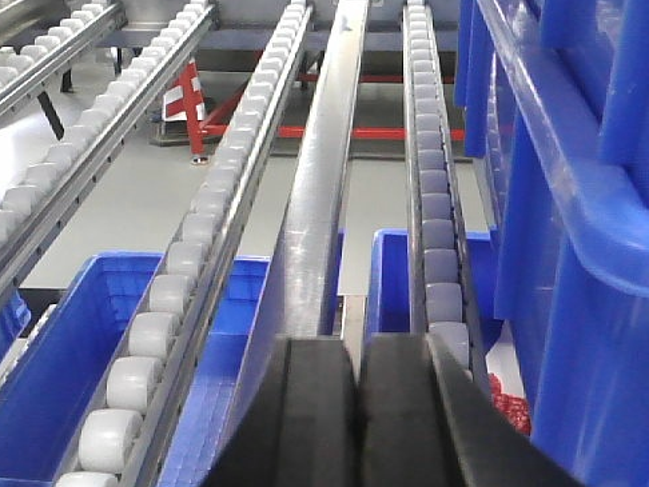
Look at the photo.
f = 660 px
How far does the camera sit from the surface at x=341, y=408 in cm? Tell me briefly.

9.4 cm.

How far does the camera sit from the surface at x=534, y=84 in cm? Tell me briefly.

25.2 cm.

How far does the camera sit from the blue crate at x=644, y=170 in cm? Tell me briefly.

18.2 cm.

How far does the camera sit from the surface at x=423, y=223 in cm? Tell me briefly.

50.5 cm.

How far does the camera sit from the surface at x=476, y=24 in cm? Tell me briefly.

57.7 cm.

